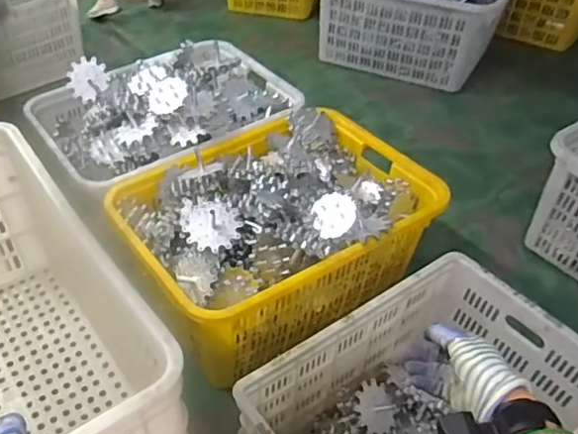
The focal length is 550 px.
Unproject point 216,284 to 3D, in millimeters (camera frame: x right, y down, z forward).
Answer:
(-180, 168, 1321)

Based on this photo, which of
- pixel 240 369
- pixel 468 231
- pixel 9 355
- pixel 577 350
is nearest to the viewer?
pixel 9 355

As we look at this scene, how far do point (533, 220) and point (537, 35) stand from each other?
113.5 cm

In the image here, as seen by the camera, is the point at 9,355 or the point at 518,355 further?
the point at 518,355

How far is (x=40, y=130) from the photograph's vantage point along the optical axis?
1.626 m

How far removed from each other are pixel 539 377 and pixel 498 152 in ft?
3.366

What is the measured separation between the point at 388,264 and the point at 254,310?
46.5 centimetres

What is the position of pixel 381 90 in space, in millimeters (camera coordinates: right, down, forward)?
(374, -514, 2573)

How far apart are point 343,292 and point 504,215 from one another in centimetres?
73.7

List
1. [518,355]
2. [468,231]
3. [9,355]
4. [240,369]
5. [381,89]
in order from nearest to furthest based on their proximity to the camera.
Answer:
[9,355] < [518,355] < [240,369] < [468,231] < [381,89]

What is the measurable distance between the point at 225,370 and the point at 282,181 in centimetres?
50.9

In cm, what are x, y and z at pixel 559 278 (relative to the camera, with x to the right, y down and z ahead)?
(78.3, 19.9, 175.1)

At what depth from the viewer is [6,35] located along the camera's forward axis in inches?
88.83

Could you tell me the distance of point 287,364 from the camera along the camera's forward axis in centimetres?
112.3

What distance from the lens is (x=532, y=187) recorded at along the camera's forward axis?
1.974 meters

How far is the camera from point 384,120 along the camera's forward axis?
253.7 centimetres

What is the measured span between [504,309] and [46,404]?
39.02 inches

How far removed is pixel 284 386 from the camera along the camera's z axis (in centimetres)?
117.2

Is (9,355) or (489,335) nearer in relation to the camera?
(9,355)

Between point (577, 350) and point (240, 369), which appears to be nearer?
point (577, 350)

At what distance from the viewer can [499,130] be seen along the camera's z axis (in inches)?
84.47

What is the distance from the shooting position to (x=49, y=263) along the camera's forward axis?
0.926m

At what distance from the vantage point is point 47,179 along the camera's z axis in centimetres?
68.8
